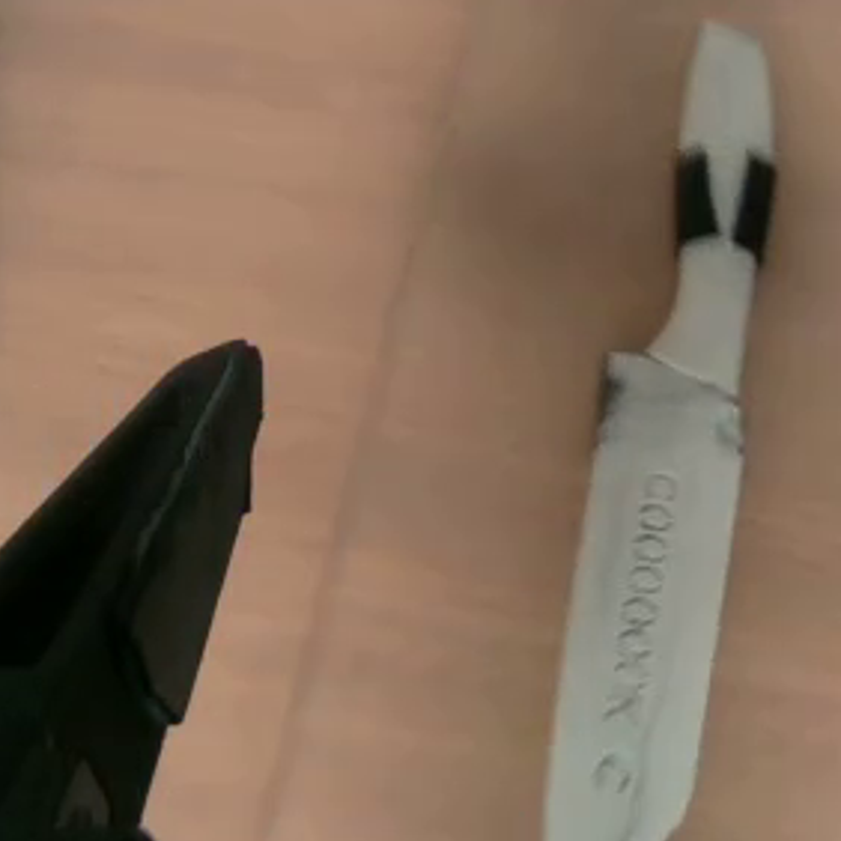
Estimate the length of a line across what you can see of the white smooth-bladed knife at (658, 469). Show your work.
Physical span ≈ 4.5 cm
Endpoints: (594, 461), (738, 481)
Apparent span = √((738 - 594)² + (481 - 461)²) = 145 px
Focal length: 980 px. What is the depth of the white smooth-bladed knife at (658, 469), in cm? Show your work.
Depth = focal length · physical span / apparent span = 980 · 4.5 / 145 = 30.4 cm
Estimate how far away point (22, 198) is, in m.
0.355
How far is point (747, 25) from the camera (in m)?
0.359
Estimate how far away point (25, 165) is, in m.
0.359
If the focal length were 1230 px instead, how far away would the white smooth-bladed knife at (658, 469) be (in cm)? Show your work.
Depth = focal length · physical span / apparent span = 1230 · 4.5 / 145 = 38.2 cm
